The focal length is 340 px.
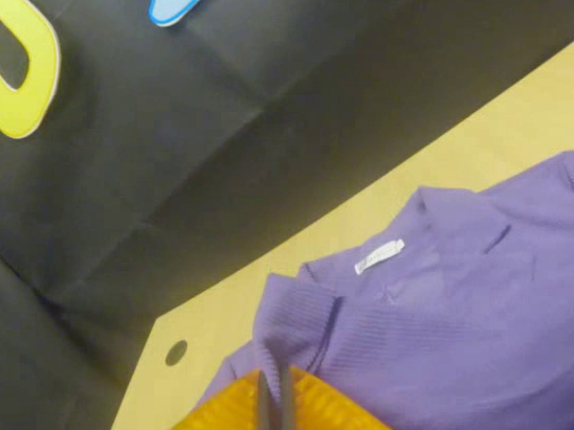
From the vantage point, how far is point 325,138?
40.8 centimetres

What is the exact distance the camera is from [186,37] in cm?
33.9

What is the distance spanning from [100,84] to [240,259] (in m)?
0.38

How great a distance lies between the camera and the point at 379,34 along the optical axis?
0.32m

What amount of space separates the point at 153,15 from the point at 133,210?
0.34m

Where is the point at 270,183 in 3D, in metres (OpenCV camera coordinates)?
(-0.022, -0.048, 0.452)

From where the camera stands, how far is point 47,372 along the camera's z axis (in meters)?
0.65

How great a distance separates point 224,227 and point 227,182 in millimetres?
87

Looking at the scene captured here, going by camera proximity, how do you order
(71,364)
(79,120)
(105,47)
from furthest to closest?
(71,364) → (79,120) → (105,47)

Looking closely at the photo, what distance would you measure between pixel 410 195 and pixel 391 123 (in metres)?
0.11

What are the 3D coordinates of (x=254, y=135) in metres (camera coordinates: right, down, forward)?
(-0.041, -0.114, 0.411)

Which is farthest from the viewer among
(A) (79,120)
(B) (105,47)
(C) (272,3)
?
(A) (79,120)

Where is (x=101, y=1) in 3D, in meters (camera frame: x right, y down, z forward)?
(-0.244, -0.326, 0.309)

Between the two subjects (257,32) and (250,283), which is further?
(250,283)

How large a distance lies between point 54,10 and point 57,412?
1052 millimetres

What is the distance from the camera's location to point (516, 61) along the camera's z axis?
32.1cm

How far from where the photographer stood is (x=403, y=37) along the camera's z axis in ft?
1.06

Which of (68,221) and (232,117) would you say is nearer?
(232,117)

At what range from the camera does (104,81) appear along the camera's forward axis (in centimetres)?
37.8

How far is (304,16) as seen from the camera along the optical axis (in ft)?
1.03

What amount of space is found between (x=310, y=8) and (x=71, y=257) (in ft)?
2.18

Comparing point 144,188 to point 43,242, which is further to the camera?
point 43,242

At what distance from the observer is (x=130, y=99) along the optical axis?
0.39m
